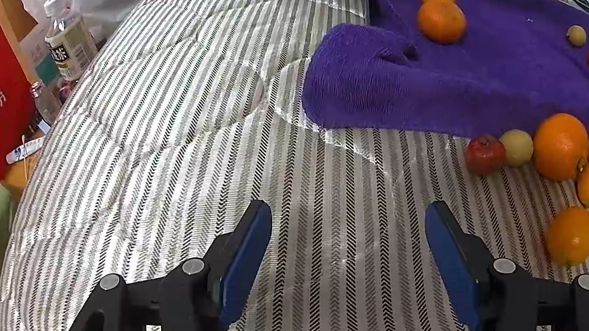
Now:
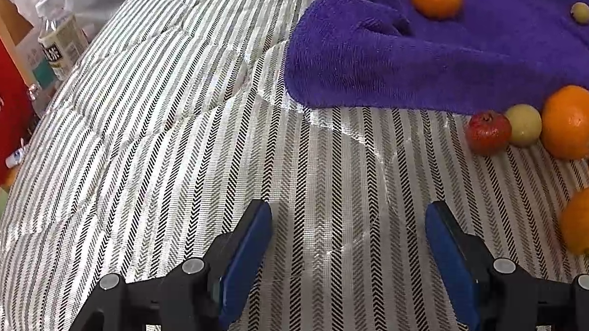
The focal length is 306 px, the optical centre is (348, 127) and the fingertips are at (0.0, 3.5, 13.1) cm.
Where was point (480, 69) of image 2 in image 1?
[480, 96]
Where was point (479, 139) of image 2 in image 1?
[476, 161]
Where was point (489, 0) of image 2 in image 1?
[490, 22]
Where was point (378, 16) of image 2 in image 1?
[390, 45]
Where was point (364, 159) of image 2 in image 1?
[374, 177]
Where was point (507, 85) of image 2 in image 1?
[504, 112]
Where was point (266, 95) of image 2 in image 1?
[284, 113]
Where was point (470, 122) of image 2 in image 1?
[469, 145]
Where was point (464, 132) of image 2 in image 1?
[463, 154]
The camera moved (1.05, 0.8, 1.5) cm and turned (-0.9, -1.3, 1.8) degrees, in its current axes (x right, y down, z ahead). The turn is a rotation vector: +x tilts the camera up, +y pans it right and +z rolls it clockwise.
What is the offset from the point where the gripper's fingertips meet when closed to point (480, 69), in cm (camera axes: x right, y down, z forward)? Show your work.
In image 1: (480, 96)
Lens distortion: too large to triangulate
Depth by eye ≈ 14.2 cm
Right of the camera ≈ 6.6 cm
Down from the camera ≈ -3.0 cm
From the fingertips = (right, down, depth) − fingertips = (6.6, -3.0, 14.2) − (0.0, 3.5, 13.1) = (6.6, -6.5, 1.1) cm
Would the fingertips close on that exact spot? no
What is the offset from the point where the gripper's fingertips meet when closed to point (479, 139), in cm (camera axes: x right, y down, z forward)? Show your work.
In image 1: (476, 161)
Lens distortion: too large to triangulate
Depth by eye ≈ 13.9 cm
Right of the camera ≈ 6.4 cm
Down from the camera ≈ 0.6 cm
From the fingertips = (right, down, depth) − fingertips = (6.4, 0.6, 13.9) − (0.0, 3.5, 13.1) = (6.4, -2.9, 0.8) cm
Would the fingertips close on that exact spot? no
